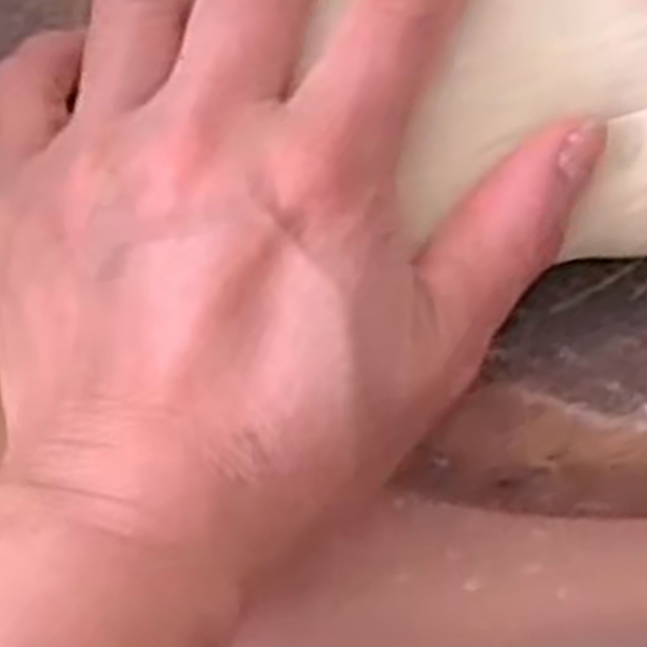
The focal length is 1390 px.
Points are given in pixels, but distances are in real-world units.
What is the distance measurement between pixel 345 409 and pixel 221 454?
0.023 meters

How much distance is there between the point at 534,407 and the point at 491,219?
0.040 meters

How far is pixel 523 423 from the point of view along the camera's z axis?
27.4cm

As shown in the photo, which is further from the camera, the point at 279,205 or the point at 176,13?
the point at 176,13

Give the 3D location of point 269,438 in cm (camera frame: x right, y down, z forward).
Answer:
(-0.9, 2.0, 23.9)

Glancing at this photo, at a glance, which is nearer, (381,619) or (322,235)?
(322,235)

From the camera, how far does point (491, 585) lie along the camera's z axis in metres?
0.293

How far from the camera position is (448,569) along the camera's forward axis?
0.968 feet

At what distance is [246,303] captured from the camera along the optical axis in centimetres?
24.1

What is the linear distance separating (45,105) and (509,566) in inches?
5.33

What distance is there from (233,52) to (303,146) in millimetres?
26

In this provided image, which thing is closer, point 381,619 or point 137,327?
point 137,327

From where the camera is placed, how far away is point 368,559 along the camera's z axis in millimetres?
292

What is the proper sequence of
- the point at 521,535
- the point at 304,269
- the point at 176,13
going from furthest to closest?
the point at 521,535 > the point at 176,13 > the point at 304,269

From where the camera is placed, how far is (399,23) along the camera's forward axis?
0.842 feet

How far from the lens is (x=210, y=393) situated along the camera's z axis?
24.1 cm

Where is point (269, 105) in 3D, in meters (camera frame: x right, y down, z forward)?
(-0.010, -0.040, 0.253)

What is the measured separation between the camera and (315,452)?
0.794 ft

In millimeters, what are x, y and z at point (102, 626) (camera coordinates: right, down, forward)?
(-35, 48, 219)

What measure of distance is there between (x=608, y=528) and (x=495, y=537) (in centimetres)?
2.5

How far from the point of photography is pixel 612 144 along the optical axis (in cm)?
27.4

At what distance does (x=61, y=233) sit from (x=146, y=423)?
0.040m

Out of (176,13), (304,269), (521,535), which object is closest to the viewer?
(304,269)
